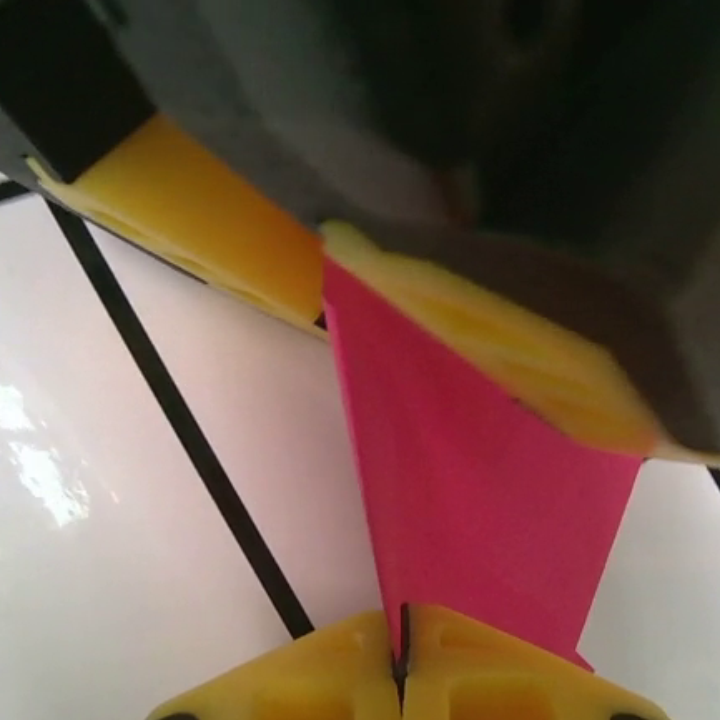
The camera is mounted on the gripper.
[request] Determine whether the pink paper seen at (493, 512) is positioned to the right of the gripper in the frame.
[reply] yes
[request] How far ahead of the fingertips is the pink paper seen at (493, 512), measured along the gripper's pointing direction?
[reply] 3 cm
